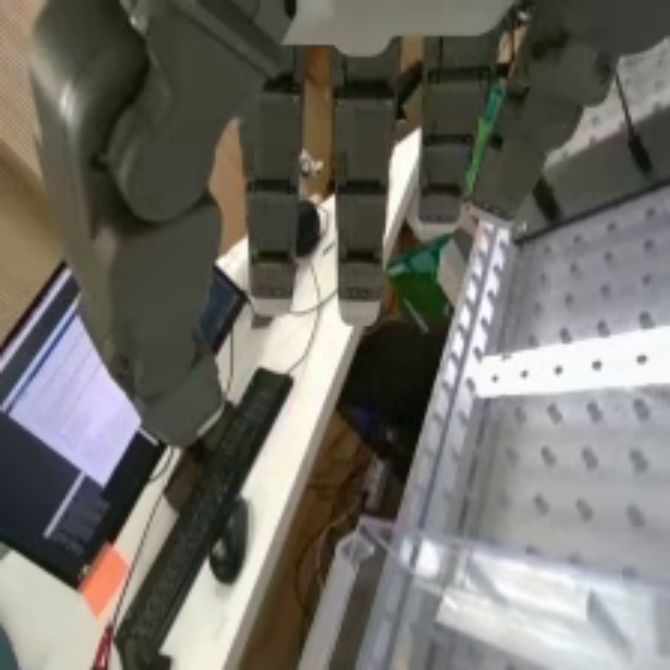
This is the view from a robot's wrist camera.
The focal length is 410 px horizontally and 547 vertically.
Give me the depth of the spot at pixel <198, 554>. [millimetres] 668 millimetres.
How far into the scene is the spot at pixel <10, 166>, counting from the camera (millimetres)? 2139 millimetres.
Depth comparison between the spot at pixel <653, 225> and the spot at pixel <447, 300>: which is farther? The spot at pixel <447, 300>.
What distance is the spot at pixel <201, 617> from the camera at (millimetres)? 586 millimetres.
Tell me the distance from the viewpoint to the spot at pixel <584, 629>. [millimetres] 192 millimetres.
